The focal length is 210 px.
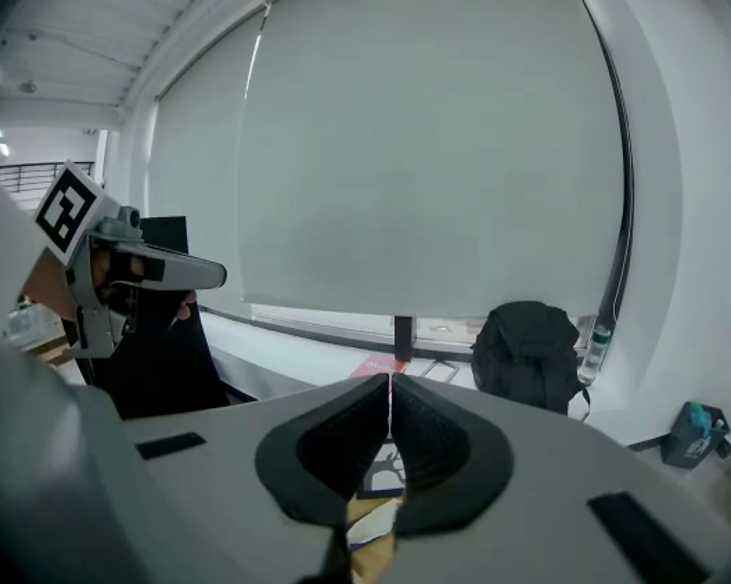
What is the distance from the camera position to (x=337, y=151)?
690 millimetres

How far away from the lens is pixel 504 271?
63.5 centimetres

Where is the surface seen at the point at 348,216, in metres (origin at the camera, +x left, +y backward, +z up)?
(0.068, -0.752, 0.278)

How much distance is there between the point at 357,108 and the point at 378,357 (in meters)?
0.991

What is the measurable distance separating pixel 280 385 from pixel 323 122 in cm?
108.4

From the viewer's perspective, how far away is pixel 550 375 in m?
0.486

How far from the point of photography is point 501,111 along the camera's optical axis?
1.521 feet

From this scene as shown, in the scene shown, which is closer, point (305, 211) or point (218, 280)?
point (218, 280)

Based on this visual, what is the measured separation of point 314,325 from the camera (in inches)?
44.16

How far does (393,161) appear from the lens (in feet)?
2.097

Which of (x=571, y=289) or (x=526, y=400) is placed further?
(x=571, y=289)

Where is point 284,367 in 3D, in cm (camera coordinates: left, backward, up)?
(35.3, -87.7, -32.6)

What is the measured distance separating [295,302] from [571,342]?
42.74 inches

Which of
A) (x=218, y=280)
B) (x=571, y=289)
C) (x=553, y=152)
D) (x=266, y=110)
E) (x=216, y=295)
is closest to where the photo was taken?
(x=218, y=280)

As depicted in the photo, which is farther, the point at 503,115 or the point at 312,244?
the point at 312,244

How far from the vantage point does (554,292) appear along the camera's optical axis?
59.6 centimetres

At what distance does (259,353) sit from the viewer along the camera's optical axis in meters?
0.973

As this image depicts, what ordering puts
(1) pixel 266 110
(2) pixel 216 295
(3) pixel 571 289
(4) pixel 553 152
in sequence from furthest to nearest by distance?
(2) pixel 216 295, (1) pixel 266 110, (3) pixel 571 289, (4) pixel 553 152

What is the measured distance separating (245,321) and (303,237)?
2.617ft

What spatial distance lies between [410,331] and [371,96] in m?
0.925

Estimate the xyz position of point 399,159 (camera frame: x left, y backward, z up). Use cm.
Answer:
(-10.6, -63.2, 45.1)

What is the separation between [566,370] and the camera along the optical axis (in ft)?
1.547

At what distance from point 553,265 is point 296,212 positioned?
3.301 ft
